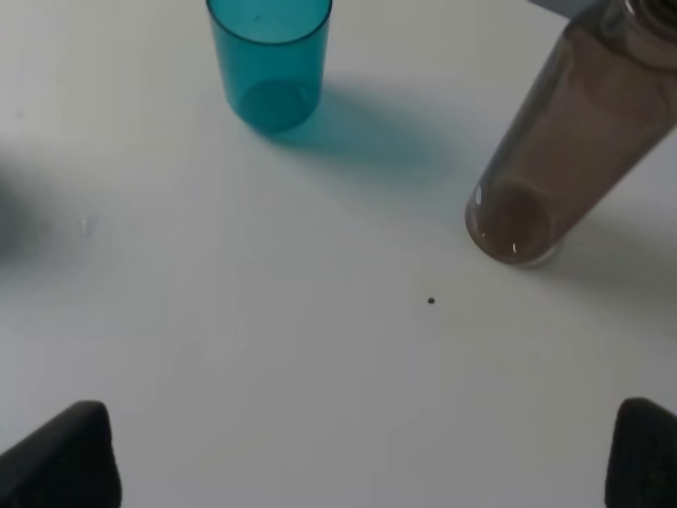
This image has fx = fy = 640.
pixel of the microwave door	No microwave door visible
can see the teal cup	1
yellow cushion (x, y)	Not in this picture
